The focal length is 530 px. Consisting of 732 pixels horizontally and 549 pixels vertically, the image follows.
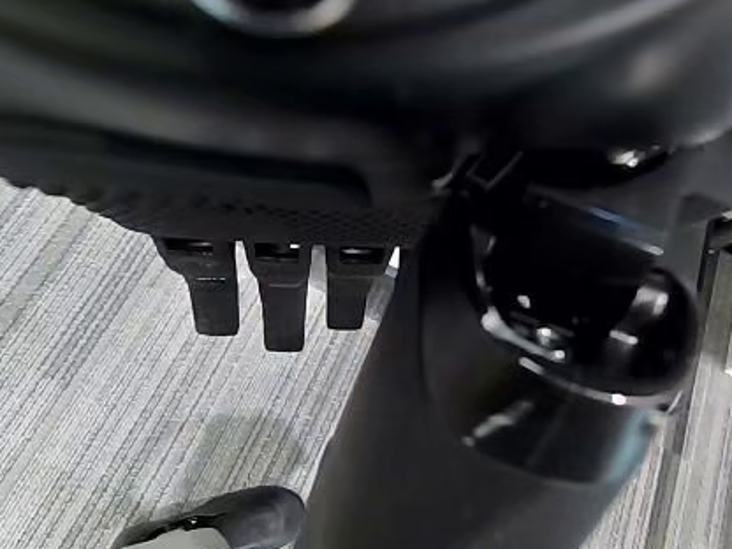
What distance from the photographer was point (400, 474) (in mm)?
73

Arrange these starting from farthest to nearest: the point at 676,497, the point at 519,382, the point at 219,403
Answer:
1. the point at 676,497
2. the point at 219,403
3. the point at 519,382

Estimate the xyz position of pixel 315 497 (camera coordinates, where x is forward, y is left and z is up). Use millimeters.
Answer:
(92, 9, -40)

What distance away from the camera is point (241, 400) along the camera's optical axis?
0.618 metres

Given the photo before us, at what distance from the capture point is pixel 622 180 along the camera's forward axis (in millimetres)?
65

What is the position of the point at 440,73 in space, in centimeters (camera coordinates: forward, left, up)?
(5.4, -0.7, 1.9)

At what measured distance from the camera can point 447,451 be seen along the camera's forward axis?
2.68 inches

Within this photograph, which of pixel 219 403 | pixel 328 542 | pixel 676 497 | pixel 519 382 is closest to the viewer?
pixel 519 382

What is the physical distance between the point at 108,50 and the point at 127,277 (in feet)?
2.070

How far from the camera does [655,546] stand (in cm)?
72.4

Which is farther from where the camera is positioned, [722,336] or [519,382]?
[722,336]

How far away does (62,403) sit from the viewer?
1.826ft

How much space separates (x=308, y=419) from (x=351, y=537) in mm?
577

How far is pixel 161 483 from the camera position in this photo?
1.832 feet

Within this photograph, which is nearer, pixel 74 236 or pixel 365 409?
pixel 365 409

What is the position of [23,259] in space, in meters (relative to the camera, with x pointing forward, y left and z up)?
(0.599, 0.386, 0.016)

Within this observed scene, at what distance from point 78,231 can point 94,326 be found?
0.117m

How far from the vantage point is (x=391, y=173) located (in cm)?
6.4

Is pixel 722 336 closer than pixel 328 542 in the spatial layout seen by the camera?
No

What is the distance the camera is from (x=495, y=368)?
64mm

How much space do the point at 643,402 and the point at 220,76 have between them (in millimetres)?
58

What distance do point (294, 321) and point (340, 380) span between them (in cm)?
50.2
